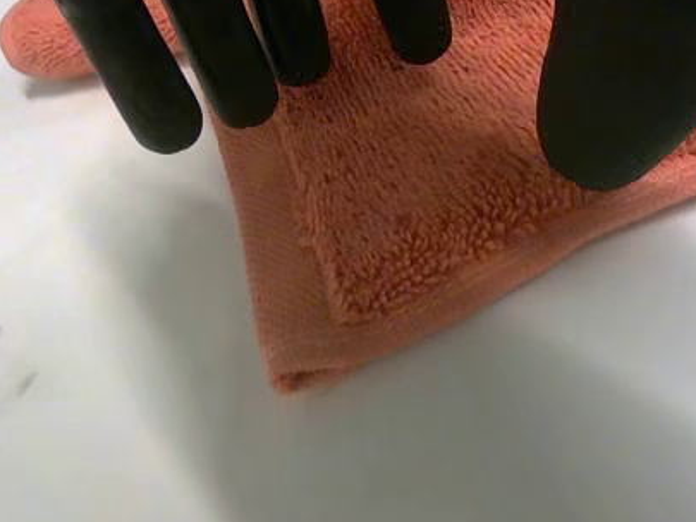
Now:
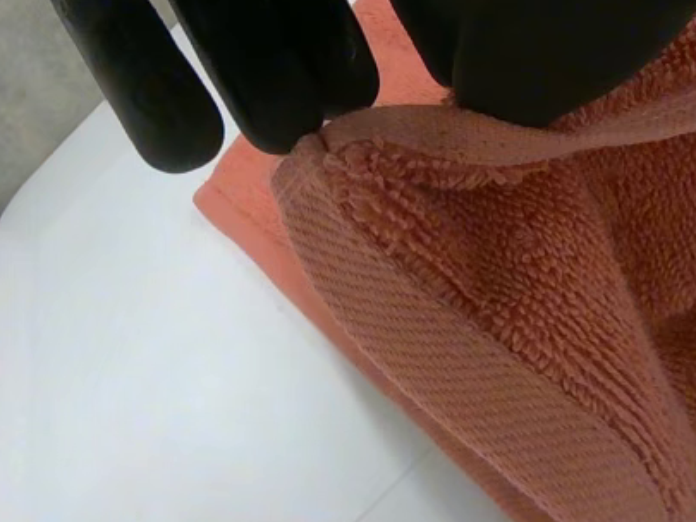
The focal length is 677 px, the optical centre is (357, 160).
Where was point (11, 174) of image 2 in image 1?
out of view
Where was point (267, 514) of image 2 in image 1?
out of view
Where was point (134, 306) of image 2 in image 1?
out of view
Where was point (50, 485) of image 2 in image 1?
out of view
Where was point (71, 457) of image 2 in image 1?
out of view
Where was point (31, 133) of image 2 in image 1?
out of view
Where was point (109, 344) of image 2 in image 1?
out of view
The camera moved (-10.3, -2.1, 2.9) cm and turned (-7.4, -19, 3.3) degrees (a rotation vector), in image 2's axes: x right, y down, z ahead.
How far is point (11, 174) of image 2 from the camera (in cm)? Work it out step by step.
Same point in image 1: out of view, so can't triangulate
Depth ≈ 64.4 cm
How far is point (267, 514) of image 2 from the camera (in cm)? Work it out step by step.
Same point in image 1: out of view, so can't triangulate
Depth ≈ 20.9 cm
